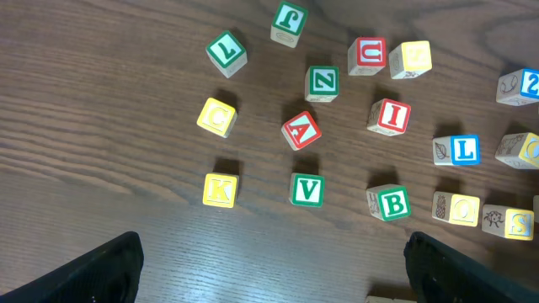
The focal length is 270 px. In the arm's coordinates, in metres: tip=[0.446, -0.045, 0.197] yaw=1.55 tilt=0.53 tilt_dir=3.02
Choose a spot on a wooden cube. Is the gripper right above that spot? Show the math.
Wooden cube: pixel (456, 207)
Spot straight below the gripper: (258, 196)
Gap right in the picture ~ 0.198 m
Gap up in the picture ~ -0.007 m
Picture right, in the arm's axes = (cos(yaw), sin(yaw)) = (cos(1.55), sin(1.55)) = (0.021, 1.000)
Picture up, in the arm's axes = (-sin(yaw), cos(yaw)) = (-1.000, 0.021)
Move = gap right * picture right + gap up * picture up = 0.198 * (0.021, 1.000) + (-0.007) * (-1.000, 0.021) = (0.011, 0.198) m
Goal = tip + move = (0.446, -0.045) + (0.011, 0.198) = (0.457, 0.153) m
Distance to move = sqrt(0.011**2 + 0.198**2) = 0.198 m
Lined up (within 0.02 m)? 0.198 >= 0.02, so no
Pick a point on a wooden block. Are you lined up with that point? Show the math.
Wooden block: pixel (290, 16)
Spot straight below the gripper: (258, 196)
Gap right in the picture ~ 0.029 m
Gap up in the picture ~ 0.184 m
Picture right, in the arm's axes = (cos(yaw), sin(yaw)) = (cos(1.55), sin(1.55)) = (0.021, 1.000)
Picture up, in the arm's axes = (-sin(yaw), cos(yaw)) = (-1.000, 0.021)
Move = gap right * picture right + gap up * picture up = 0.029 * (0.021, 1.000) + 0.184 * (-1.000, 0.021) = (-0.183, 0.033) m
Goal = tip + move = (0.446, -0.045) + (-0.183, 0.033) = (0.263, -0.012) m
Distance to move = sqrt((-0.183)**2 + 0.033**2) = 0.186 m
Lined up (within 0.02 m)? 0.186 >= 0.02, so no
